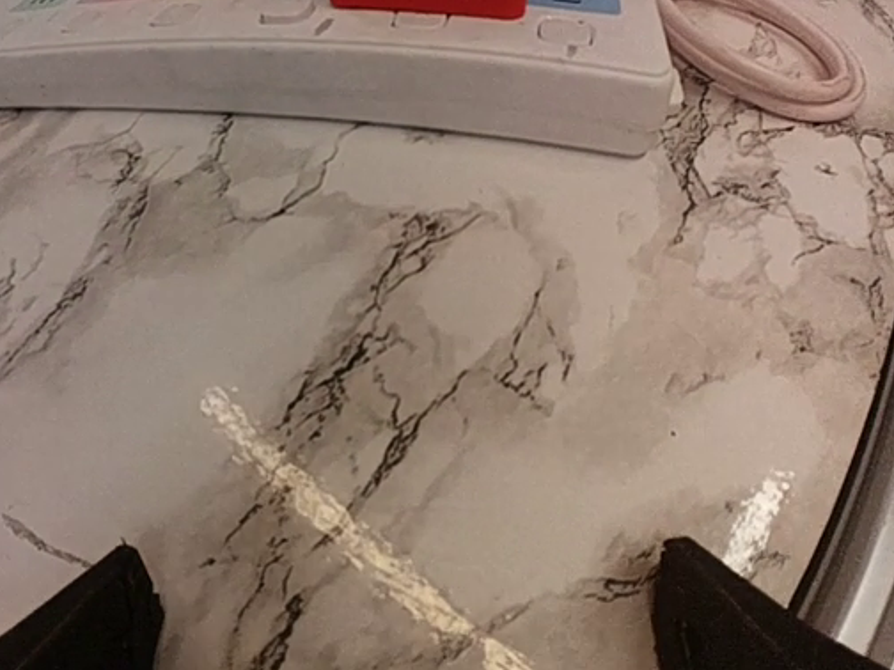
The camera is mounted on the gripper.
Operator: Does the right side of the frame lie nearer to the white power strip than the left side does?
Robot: No
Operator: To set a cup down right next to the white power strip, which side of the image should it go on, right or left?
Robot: Left
